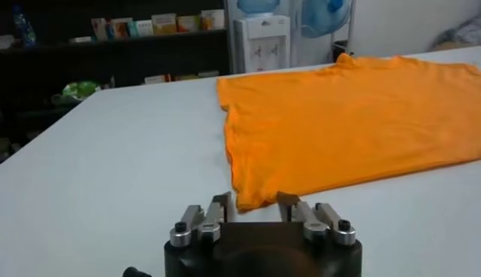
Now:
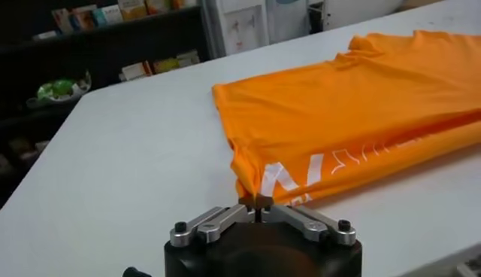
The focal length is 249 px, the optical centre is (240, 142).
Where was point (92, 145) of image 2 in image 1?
[86, 136]
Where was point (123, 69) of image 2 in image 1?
[146, 79]
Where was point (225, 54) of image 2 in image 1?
hidden
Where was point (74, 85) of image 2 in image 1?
[98, 87]
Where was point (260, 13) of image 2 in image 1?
[284, 43]
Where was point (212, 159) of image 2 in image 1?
[197, 164]
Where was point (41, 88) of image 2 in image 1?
[67, 86]
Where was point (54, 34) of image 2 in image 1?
[89, 39]
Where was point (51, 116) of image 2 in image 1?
hidden
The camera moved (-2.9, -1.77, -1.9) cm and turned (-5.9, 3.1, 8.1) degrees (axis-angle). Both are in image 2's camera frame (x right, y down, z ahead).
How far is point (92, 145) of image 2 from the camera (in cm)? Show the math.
Same point in image 1: (86, 136)
Lens distortion: small
Corrected for the turn = (86, 136) rotated by (5.9, -3.1, -8.1) degrees = (65, 133)
Shift in x = 65 - 92 = -27 px
Pixels from centre = 65 - 240 = -175 px
Depth = (focal length * move right - pixels from centre * move ahead) / shift = (249 * (-2.9) - (-175) * (-1.9)) / (-27) = (-722.1 - 332.5) / (-27) = -1054.6 / (-27) = 39.1 cm
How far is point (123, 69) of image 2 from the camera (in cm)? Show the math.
Same point in image 1: (146, 79)
Lens distortion: small
Corrected for the turn = (146, 79) rotated by (5.9, -3.1, -8.1) degrees = (117, 65)
Shift in x = 117 - 123 = -6 px, too small to triangulate
Depth by eye ≈ 161.8 cm
